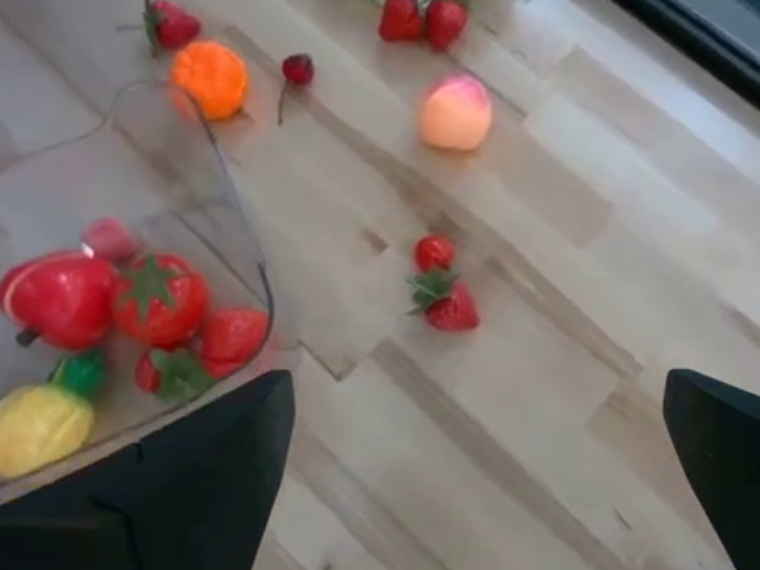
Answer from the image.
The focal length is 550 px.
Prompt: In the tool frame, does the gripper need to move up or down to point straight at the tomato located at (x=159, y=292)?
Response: down

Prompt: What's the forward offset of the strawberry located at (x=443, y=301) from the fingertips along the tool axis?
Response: 8.6in

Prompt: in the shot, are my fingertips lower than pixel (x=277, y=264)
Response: yep

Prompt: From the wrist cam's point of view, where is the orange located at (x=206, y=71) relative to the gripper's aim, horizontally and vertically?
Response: left by 6.8in / up by 2.8in

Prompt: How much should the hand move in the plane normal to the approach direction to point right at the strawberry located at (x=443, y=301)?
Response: left by 0.4in / down by 2.5in

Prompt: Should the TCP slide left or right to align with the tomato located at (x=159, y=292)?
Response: left

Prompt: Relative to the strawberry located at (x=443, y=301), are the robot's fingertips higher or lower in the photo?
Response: lower

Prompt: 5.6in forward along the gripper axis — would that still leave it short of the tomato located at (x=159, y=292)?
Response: yep

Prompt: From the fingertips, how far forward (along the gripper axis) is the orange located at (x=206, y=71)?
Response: 12.1in

